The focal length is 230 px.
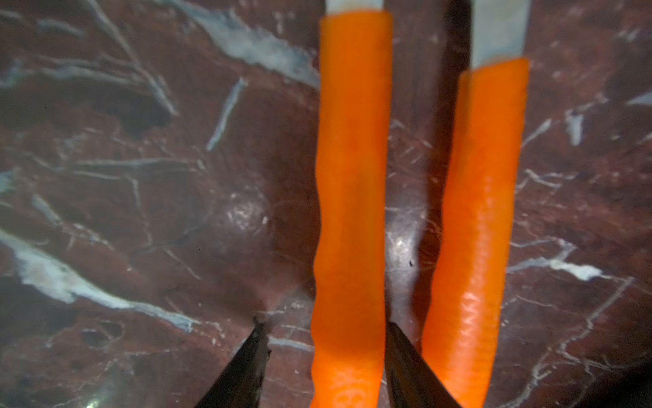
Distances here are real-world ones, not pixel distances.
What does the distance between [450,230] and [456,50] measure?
0.043 metres

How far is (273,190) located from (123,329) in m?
0.095

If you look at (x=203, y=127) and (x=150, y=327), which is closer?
(x=203, y=127)

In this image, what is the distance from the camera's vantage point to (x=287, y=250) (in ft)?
0.267

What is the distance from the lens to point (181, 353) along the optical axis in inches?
4.19

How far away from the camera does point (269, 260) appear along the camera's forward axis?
8.3cm

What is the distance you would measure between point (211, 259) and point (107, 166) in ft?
0.133

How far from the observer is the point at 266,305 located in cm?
9.3

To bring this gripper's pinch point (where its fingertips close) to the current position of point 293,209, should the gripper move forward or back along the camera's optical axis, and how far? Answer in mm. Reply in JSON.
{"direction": "back", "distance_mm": 21}

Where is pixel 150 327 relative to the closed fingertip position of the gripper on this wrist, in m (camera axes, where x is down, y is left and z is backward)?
(0.000, 0.076, -0.004)

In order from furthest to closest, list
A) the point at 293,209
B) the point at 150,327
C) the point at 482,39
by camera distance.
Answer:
the point at 150,327 → the point at 293,209 → the point at 482,39

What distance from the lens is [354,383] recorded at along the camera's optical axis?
75 mm

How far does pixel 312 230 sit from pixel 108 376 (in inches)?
5.27

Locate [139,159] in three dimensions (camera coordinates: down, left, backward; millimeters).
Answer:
(-12, 55, -67)

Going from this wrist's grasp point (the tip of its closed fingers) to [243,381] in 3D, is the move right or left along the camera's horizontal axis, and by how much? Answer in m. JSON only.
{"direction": "left", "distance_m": 0.024}

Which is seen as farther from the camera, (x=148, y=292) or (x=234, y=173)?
(x=148, y=292)

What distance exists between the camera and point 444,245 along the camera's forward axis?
0.069 metres

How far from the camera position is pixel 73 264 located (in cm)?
8.4

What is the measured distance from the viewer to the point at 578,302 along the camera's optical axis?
92 millimetres

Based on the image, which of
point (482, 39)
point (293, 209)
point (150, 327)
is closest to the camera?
point (482, 39)

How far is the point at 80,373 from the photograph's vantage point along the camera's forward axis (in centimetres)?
11.4

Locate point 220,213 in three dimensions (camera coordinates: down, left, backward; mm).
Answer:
(3, 35, -75)

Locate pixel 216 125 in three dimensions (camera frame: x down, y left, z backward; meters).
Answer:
(-0.020, 0.030, -0.063)

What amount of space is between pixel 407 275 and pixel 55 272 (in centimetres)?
13.3

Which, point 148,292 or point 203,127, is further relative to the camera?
point 148,292

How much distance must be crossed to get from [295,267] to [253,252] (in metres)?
0.016

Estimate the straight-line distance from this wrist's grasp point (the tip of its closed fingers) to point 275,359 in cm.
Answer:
3.3
